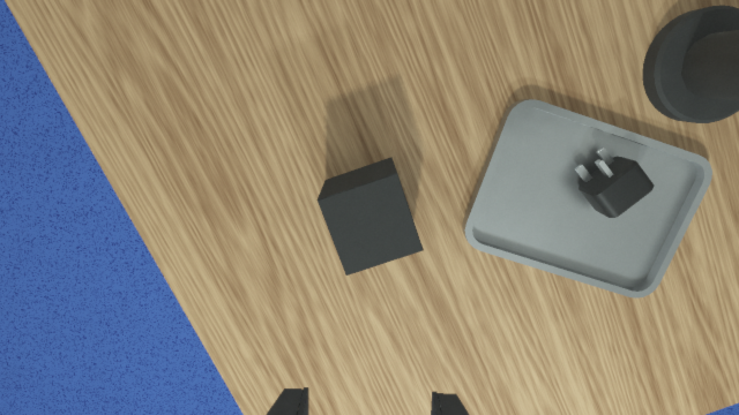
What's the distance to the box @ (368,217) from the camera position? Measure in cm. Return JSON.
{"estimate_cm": 35.3}

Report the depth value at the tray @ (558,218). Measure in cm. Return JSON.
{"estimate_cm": 43.1}

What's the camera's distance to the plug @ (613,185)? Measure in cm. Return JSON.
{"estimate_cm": 38.6}

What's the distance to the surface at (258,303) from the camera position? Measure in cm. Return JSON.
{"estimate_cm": 45.2}

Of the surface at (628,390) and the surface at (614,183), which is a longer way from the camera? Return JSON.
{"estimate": "surface at (628,390)"}

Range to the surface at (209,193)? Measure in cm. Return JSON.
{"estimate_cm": 42.6}

